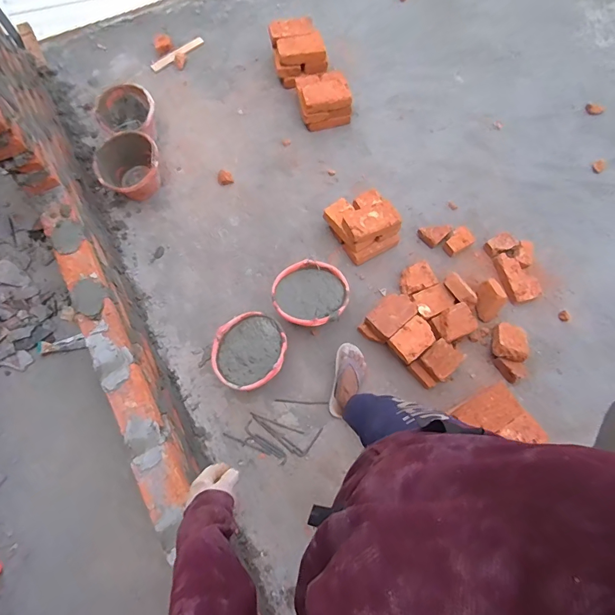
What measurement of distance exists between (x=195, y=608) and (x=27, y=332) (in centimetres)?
137.2

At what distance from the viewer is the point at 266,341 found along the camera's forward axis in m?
1.295

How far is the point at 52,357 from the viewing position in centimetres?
139.6

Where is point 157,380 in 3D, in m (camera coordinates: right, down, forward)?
(-0.477, 0.233, 1.260)

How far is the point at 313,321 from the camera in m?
1.316

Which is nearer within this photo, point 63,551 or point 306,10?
point 63,551

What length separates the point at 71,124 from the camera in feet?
5.500

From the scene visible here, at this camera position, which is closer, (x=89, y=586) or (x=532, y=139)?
(x=89, y=586)

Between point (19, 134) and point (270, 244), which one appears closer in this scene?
point (19, 134)

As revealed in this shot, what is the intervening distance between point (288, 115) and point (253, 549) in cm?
164.0

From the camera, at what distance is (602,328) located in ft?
4.818

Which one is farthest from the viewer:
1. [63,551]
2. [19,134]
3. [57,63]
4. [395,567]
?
[57,63]

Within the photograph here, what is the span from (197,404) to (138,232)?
729mm

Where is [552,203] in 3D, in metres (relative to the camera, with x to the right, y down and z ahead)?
(1.000, -0.426, 1.617)

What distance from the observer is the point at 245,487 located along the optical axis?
4.264ft

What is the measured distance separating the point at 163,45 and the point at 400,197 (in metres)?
1.286

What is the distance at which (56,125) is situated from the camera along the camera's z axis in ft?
5.196

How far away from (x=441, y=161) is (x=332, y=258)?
65.0 cm

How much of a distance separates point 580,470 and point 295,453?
1.166 metres

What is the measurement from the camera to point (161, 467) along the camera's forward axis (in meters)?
1.056

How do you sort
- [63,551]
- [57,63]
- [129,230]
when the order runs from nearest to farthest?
[63,551] < [129,230] < [57,63]

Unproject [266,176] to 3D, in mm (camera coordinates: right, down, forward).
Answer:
(-166, -529, 1601)

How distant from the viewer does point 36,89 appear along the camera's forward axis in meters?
1.568
